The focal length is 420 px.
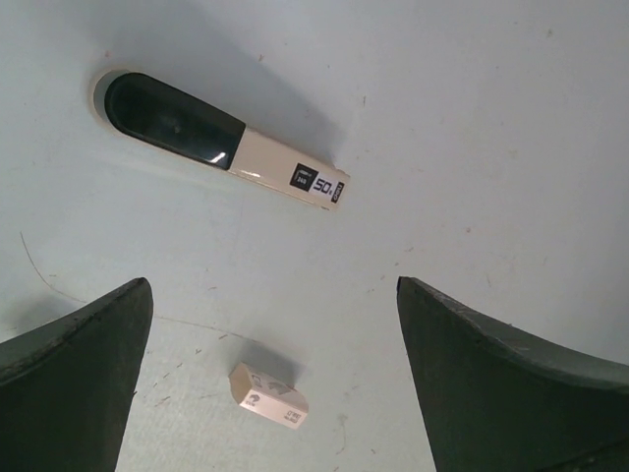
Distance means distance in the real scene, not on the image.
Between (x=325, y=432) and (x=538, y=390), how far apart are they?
31.1 centimetres

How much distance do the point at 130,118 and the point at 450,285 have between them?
28.7 cm

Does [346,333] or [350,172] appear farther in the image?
[346,333]

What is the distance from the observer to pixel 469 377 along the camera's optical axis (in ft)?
0.324

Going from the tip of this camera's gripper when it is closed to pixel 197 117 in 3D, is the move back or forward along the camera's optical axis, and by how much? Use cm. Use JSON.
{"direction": "forward", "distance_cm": 3.9}

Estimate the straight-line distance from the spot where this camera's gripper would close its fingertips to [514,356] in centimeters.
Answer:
8.4

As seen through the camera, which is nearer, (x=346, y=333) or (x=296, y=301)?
(x=296, y=301)

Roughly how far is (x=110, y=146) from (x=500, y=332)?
21.5cm

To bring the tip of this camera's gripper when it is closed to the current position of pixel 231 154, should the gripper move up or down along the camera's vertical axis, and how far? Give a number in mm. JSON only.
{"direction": "up", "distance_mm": 58}

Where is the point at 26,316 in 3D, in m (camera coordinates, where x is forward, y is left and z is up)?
(0.230, 0.168, -0.047)

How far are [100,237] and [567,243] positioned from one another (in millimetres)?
403

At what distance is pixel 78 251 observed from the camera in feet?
0.767

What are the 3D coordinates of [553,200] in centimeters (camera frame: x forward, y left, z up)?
(39.1, -21.1, 3.2)

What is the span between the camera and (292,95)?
265 millimetres

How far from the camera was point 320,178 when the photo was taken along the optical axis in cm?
24.6

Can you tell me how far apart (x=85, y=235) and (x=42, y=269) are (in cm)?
3.1

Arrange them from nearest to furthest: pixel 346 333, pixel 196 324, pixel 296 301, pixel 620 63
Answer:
pixel 196 324, pixel 296 301, pixel 346 333, pixel 620 63

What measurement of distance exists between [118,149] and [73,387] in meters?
0.173

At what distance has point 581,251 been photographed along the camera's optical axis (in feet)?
1.403

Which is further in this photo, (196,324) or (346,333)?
(346,333)

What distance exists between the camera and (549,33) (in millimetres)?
340

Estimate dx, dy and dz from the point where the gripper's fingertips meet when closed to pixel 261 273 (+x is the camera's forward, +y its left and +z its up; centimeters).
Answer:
(14.0, 2.2, -0.8)

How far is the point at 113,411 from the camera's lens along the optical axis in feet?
0.363

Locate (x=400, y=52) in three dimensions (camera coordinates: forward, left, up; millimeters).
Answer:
(289, -57, 123)

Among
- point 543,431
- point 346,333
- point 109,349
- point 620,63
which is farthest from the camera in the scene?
point 620,63

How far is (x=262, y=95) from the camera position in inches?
10.11

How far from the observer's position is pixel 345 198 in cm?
30.1
